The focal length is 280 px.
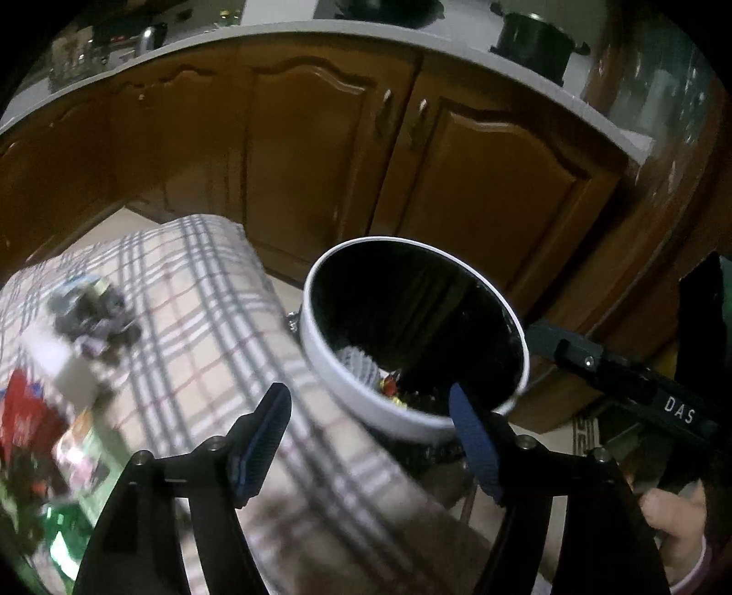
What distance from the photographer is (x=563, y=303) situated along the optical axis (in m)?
0.581

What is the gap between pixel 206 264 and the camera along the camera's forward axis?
0.230 m

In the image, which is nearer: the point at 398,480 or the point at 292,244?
the point at 398,480

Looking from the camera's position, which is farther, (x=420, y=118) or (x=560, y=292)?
(x=560, y=292)

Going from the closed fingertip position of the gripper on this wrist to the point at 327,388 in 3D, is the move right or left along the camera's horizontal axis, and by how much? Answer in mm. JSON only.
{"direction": "left", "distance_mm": 29}

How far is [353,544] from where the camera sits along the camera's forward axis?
0.114m

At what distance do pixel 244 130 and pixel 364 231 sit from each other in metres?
0.400

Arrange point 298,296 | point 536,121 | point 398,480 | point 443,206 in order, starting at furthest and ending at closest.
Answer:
point 298,296 → point 443,206 → point 536,121 → point 398,480

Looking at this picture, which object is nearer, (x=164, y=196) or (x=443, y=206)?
(x=443, y=206)

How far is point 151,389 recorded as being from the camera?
0.488ft

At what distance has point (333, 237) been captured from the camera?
654mm

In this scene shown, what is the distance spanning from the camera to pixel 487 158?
405mm

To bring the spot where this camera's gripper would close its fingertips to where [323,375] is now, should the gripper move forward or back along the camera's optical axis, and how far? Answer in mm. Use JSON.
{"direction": "forward", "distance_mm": 49}

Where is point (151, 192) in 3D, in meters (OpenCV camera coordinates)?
(-0.915, -0.484, 0.846)

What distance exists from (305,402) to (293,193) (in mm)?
575

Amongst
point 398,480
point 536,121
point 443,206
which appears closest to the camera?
point 398,480

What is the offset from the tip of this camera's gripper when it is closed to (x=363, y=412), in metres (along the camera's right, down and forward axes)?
(-0.005, 0.029, 0.038)

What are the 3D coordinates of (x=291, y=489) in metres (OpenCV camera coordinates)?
(-0.044, 0.098, 0.128)

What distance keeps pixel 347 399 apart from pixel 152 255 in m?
0.240

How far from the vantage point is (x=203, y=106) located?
53.0 cm

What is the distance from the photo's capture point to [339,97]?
16.84 inches

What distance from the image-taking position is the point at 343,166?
52.5 cm

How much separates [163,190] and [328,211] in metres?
0.768

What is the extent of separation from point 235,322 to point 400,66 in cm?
47.3

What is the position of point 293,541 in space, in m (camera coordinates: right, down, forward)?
(-0.042, 0.125, 0.111)

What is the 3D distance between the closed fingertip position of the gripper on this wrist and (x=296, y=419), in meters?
0.062

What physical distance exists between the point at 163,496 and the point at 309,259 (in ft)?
2.340
